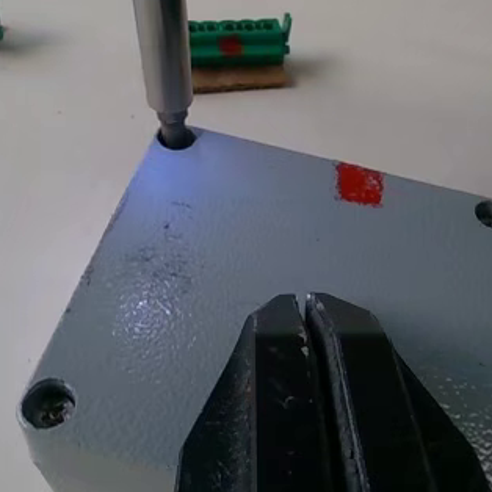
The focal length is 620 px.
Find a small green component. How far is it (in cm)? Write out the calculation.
Position in the image: (218, 43)
Edge pixels: (239, 20), (243, 64)
Size in pixels = sqrt((243 - 239)**2 + (64 - 20)**2) = 44 px
Real size ~ 1.5 cm
Distance = focal length * real size / size in pixels = 620 * 1.5 / 44 = 21.1 cm
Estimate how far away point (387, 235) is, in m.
0.121
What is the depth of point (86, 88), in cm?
21.9
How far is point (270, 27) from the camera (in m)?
0.222
